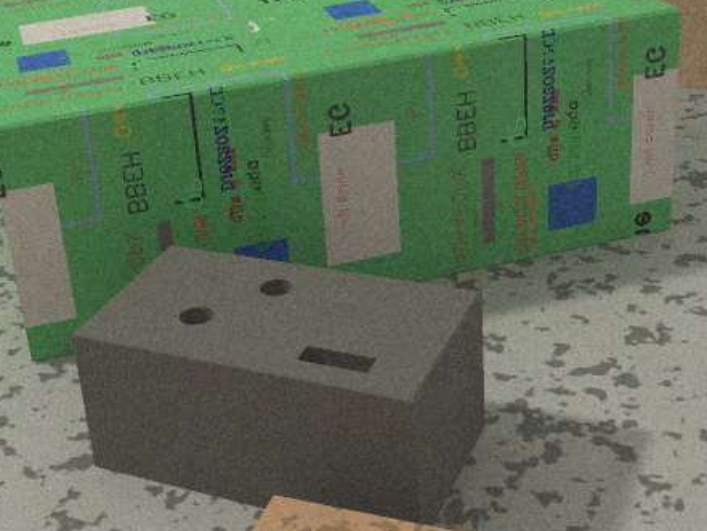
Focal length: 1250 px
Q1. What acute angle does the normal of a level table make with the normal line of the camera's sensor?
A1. 62 deg

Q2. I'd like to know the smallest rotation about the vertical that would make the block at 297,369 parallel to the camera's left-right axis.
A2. 22 deg

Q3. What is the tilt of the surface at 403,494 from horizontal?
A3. 90 deg

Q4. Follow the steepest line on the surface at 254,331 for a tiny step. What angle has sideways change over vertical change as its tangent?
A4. 90 deg

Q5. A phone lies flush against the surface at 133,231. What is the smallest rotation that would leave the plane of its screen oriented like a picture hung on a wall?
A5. 0 deg

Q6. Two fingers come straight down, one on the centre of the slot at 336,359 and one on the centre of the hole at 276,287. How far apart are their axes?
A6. 1 inch

